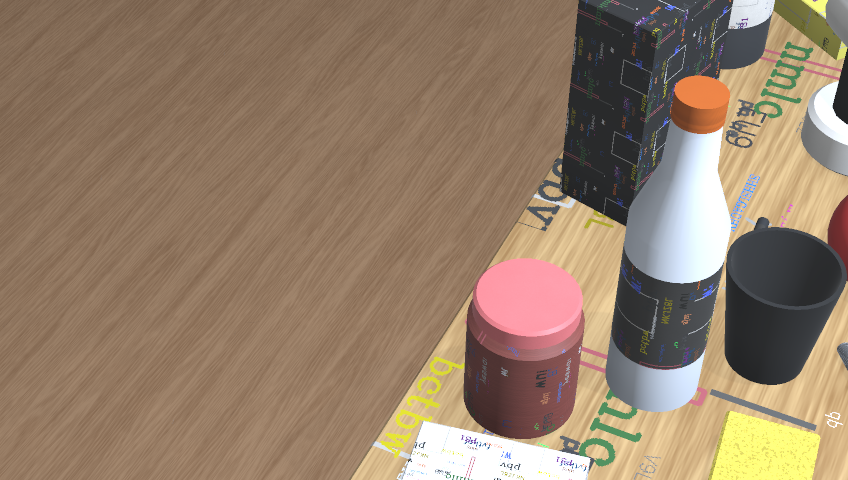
The cup at (x=782, y=278) appears at a camera distance of 0.96 m.
In the comparison between point (x=370, y=266) and the bottle at (x=672, y=258), the closer to the camera is the bottle at (x=672, y=258).
As the crow flies, point (x=269, y=92) to the jar at (x=523, y=348) is 1.68 m.
Going straight from point (x=632, y=162) to the cup at (x=782, y=278) covers 0.13 m.
The bottle at (x=672, y=258) lies at a distance from point (x=662, y=100) of about 0.19 m.
